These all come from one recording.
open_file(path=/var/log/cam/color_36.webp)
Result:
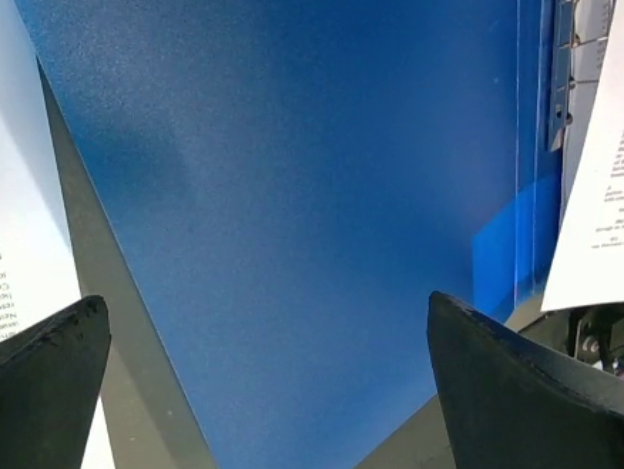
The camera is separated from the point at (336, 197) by 25.9 centimetres.
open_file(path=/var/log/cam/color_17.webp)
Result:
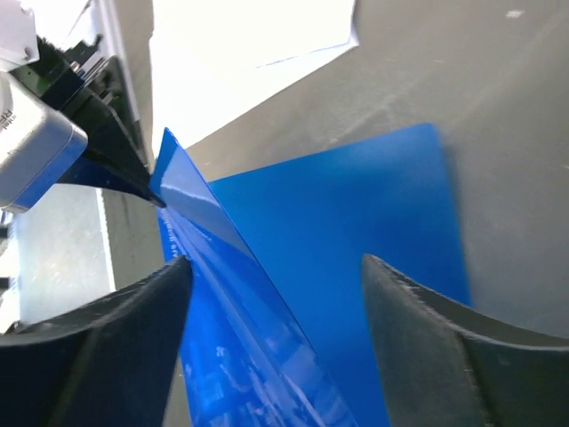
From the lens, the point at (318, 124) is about 31.7 centimetres away.
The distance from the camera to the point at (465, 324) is 8.0 centimetres.
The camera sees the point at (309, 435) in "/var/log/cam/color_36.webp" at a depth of 29.2 centimetres.
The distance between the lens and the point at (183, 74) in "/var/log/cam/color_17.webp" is 45.5 centimetres.
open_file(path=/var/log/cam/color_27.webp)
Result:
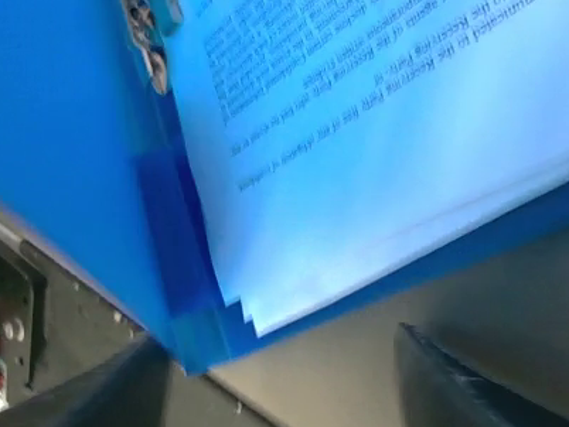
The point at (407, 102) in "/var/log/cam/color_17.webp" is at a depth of 27.0 centimetres.
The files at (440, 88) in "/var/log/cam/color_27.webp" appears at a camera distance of 14.1 centimetres.
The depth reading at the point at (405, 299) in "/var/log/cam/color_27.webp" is 15.2 centimetres.
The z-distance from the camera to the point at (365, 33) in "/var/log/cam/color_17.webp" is 30.0 centimetres.
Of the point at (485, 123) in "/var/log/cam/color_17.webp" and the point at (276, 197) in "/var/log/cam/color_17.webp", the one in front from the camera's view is the point at (485, 123) in "/var/log/cam/color_17.webp".
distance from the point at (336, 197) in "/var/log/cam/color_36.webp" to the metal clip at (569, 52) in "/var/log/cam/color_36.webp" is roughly 16.3 centimetres
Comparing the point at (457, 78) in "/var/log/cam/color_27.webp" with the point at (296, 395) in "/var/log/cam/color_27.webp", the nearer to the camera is the point at (457, 78) in "/var/log/cam/color_27.webp".
